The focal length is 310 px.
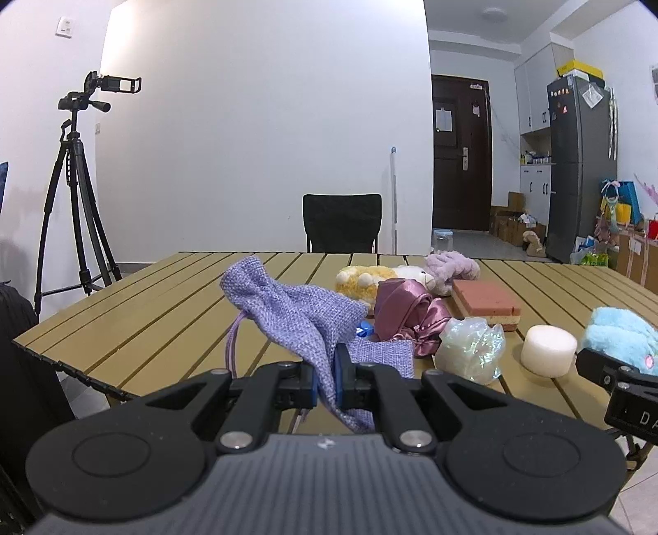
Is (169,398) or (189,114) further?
(189,114)

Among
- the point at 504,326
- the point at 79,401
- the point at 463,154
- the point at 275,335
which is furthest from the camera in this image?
the point at 463,154

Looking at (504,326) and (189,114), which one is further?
(189,114)

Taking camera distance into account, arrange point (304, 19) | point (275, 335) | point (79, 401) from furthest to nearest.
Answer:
point (304, 19) > point (79, 401) > point (275, 335)

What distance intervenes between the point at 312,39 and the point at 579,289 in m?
1.91

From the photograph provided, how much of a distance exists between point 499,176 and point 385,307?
4.24 meters

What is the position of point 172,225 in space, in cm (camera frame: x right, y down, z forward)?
(-112.4, -35.3, 199.3)

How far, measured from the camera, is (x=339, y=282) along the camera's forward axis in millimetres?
417

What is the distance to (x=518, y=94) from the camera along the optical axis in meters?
3.07

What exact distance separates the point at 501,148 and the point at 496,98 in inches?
28.79

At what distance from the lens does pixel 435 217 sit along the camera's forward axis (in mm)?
3873

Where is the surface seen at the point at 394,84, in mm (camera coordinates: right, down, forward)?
(394, -1129, 1538)

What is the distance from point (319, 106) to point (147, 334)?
170.0 cm

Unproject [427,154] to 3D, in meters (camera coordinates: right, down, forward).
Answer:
(0.588, -0.708, 1.646)

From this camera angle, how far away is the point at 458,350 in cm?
23.1

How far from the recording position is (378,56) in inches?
58.72

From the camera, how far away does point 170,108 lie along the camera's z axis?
173.1cm

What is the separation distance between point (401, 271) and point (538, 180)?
3775 millimetres

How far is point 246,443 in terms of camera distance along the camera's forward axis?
5.7 cm

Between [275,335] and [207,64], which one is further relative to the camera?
[207,64]

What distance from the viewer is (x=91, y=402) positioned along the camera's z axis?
0.79 m

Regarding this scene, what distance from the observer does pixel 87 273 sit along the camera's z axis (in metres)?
0.68

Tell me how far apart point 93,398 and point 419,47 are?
7.886 feet
